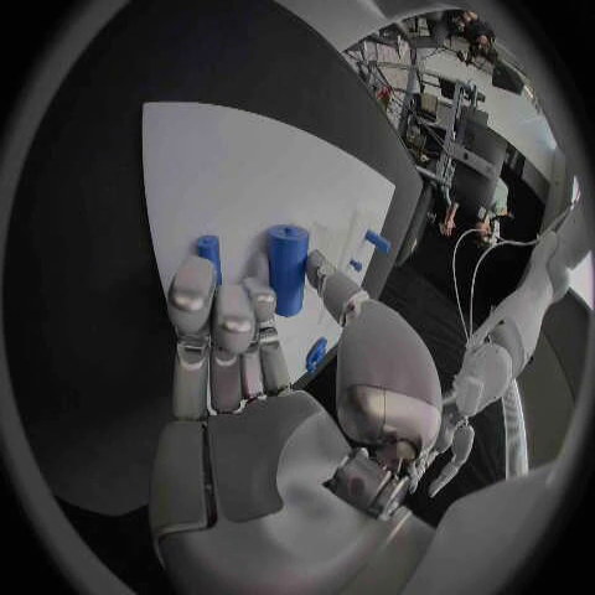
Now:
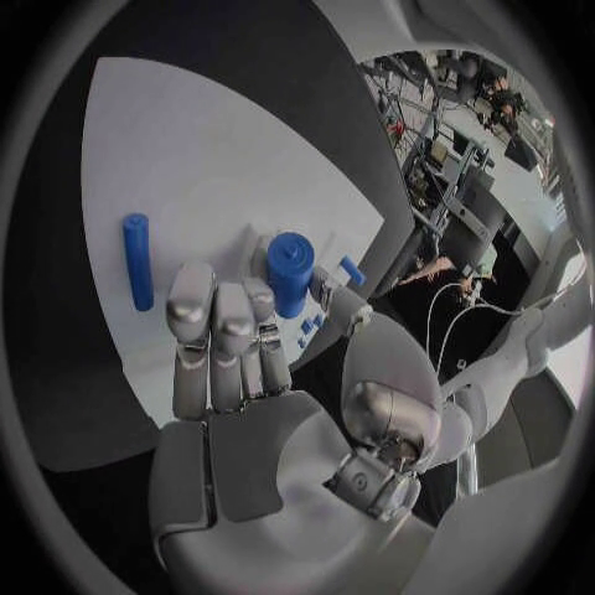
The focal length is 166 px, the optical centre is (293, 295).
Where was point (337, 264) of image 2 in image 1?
[363, 238]
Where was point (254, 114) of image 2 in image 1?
[279, 127]
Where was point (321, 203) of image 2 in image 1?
[341, 187]
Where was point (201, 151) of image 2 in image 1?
[243, 168]
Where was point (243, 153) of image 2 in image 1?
[276, 161]
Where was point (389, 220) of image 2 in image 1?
[399, 184]
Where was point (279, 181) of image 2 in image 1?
[306, 178]
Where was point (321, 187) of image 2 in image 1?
[339, 173]
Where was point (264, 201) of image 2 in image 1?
[297, 198]
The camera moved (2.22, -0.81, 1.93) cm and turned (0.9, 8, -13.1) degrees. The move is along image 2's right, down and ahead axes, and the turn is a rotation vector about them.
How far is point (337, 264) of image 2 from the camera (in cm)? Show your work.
Match in image 1: (363, 238)
Lens distortion: too large to triangulate
Estimated depth ~ 25.3 cm
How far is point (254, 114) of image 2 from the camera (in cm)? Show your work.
Match in image 1: (279, 127)
Lens distortion: too large to triangulate
Estimated depth ~ 7.5 cm
